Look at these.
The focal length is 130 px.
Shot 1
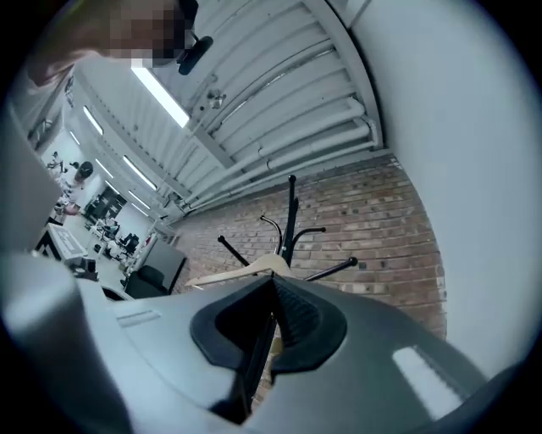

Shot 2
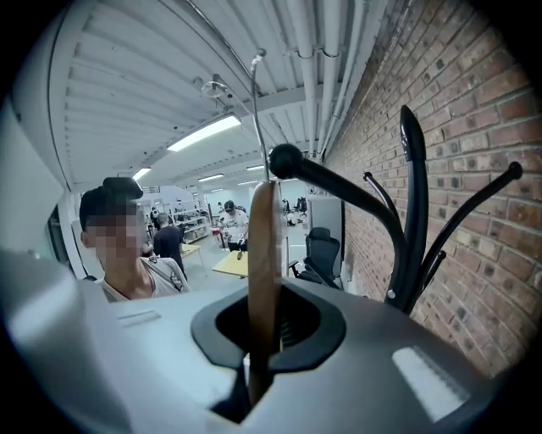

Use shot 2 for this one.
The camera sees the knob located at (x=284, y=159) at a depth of 0.07 m.
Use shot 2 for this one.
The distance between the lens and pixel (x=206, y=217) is 4.81 m.
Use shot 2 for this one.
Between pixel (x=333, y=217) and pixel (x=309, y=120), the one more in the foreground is pixel (x=309, y=120).
